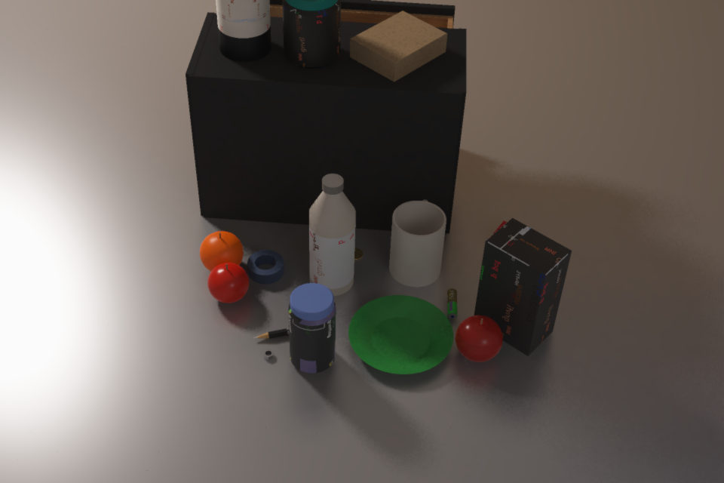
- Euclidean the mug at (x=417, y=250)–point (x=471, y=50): 67 centimeters
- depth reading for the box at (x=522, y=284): 135 centimeters
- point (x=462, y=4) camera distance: 212 centimeters
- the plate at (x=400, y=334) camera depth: 144 centimeters
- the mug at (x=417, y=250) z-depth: 147 centimeters
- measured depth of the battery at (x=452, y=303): 147 centimeters
